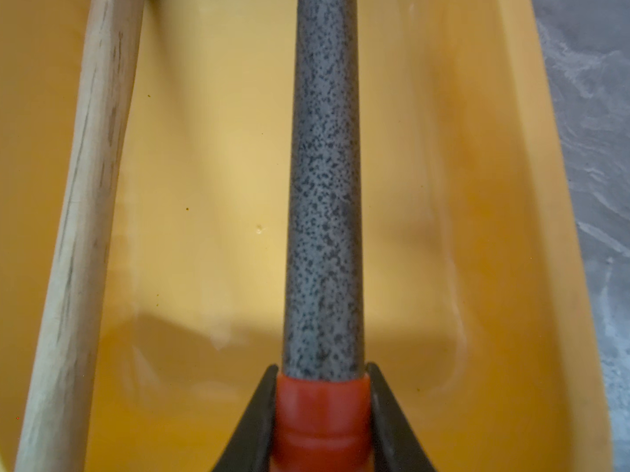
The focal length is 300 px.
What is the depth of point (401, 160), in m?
0.154
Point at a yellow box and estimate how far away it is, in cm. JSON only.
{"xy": [184, 363], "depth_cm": 17.8}
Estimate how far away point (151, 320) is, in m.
0.186
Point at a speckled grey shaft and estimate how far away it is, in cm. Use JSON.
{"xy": [324, 315], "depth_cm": 7.1}
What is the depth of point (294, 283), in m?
0.076
